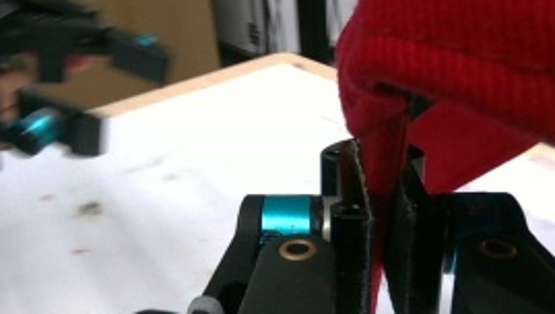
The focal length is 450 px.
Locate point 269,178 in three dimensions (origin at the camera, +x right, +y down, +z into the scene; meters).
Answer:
(-0.006, 0.020, 0.419)

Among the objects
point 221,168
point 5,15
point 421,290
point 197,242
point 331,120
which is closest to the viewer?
point 421,290

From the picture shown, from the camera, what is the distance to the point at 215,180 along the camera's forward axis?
427 mm

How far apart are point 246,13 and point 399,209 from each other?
2.32 metres

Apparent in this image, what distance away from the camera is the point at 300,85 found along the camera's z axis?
60.6 centimetres

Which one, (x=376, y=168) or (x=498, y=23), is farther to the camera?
(x=376, y=168)

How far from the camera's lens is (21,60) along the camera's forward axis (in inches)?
10.96

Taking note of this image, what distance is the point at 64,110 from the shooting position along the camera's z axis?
231mm

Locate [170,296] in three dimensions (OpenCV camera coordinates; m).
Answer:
(-0.071, 0.094, 0.309)

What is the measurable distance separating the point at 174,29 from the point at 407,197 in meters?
2.10

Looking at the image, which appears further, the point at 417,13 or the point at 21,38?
the point at 21,38

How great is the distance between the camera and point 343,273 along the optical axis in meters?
0.08

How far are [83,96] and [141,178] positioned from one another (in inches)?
65.32

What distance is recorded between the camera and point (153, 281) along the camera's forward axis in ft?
1.06

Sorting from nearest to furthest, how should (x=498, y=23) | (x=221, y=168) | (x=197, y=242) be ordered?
(x=498, y=23) < (x=197, y=242) < (x=221, y=168)

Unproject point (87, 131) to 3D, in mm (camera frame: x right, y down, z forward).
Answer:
(-94, -13, 234)

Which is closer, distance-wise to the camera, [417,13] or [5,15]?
[417,13]

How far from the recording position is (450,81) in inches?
2.38

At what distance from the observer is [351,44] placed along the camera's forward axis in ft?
0.25

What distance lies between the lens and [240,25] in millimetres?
2362

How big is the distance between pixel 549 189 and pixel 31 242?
432mm

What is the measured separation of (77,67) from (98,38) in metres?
0.02

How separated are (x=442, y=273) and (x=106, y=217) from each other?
0.36 meters
